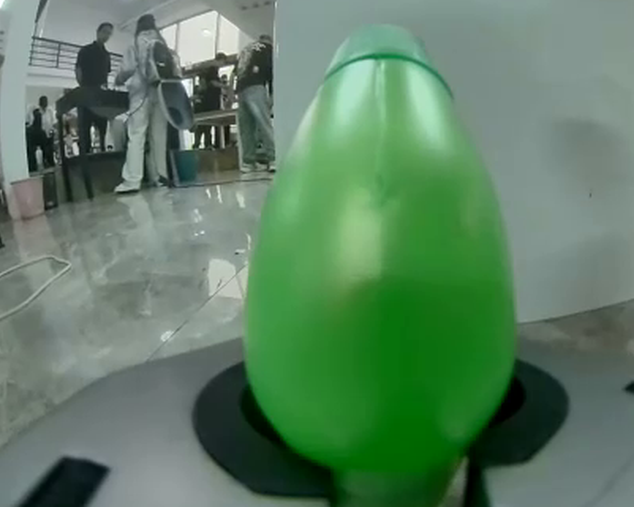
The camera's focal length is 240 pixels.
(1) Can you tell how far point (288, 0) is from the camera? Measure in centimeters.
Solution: Roughly 16.0 centimeters
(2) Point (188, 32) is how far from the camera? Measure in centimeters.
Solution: Roughly 528.9 centimeters
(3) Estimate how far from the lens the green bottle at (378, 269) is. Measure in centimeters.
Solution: Roughly 9.8 centimeters
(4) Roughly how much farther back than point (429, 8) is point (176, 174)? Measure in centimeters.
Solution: Roughly 217.5 centimeters
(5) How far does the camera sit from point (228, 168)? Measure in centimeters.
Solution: Roughly 335.6 centimeters
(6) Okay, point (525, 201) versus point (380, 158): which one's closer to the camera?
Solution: Point (380, 158)
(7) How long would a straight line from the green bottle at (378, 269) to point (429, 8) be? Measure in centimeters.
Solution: Roughly 24.0 centimeters
